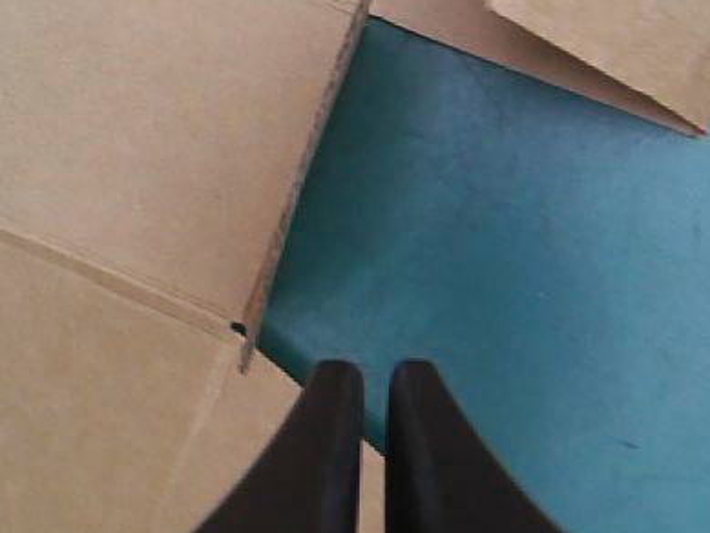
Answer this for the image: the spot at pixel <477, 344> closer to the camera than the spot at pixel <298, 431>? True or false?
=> false
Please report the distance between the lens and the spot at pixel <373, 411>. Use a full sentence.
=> The image puts the spot at pixel <373, 411> at a depth of 0.274 m.
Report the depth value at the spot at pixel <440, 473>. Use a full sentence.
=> The depth at the spot at pixel <440, 473> is 0.091 m.
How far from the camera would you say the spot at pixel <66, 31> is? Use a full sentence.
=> From the look of it, the spot at pixel <66, 31> is 0.273 m from the camera.
